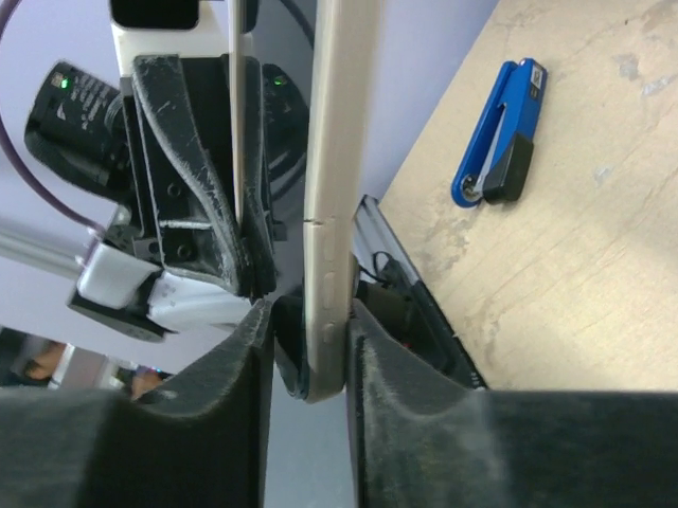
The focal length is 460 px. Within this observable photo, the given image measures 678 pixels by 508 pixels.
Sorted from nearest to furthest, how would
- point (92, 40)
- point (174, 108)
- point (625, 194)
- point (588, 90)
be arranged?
point (174, 108), point (625, 194), point (588, 90), point (92, 40)

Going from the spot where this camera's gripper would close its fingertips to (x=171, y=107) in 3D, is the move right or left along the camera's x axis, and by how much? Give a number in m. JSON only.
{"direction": "left", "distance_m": 0.064}

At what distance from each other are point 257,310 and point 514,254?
0.328 metres

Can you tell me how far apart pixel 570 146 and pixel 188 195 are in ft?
1.071

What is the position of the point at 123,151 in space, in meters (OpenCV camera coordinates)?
(-0.135, -0.064, 0.282)

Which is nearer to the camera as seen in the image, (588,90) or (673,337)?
(673,337)

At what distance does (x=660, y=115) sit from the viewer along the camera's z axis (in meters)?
0.329

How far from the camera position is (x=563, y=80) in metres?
0.433

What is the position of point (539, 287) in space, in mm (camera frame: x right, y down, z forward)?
(157, 26, 369)

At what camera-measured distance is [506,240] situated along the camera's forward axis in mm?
422

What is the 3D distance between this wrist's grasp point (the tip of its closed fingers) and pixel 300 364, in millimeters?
23

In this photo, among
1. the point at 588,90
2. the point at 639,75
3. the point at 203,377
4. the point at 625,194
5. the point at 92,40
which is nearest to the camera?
the point at 203,377

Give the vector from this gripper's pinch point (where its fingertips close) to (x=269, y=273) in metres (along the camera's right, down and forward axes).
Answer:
(-0.016, -0.010, 0.018)

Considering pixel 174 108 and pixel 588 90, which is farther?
pixel 588 90

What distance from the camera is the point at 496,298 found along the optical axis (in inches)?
15.99

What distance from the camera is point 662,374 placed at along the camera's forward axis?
0.869 ft

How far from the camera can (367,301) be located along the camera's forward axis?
0.468 m

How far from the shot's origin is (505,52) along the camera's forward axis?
1.772ft

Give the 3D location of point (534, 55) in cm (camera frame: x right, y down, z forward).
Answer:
(20.2, -20.5, 48.7)

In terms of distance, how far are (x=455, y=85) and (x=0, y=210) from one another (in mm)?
685

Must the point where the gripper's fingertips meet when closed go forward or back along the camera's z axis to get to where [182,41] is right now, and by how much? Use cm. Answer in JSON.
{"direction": "forward", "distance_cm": 7.8}

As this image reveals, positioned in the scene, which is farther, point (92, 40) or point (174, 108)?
point (92, 40)

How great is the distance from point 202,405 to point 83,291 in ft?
1.614

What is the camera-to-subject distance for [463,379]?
0.401m

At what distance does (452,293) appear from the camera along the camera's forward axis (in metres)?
0.465

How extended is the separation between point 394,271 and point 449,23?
0.347 metres

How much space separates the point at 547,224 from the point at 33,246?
27.97 inches
